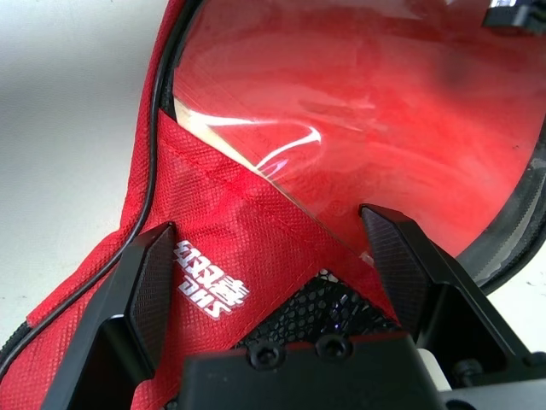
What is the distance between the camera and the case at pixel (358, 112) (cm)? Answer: 13.7 cm
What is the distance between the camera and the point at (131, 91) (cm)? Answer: 14.4 cm
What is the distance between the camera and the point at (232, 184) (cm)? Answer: 12.4 cm
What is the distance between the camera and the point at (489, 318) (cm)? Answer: 6.9 cm
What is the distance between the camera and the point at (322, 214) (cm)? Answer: 12.8 cm
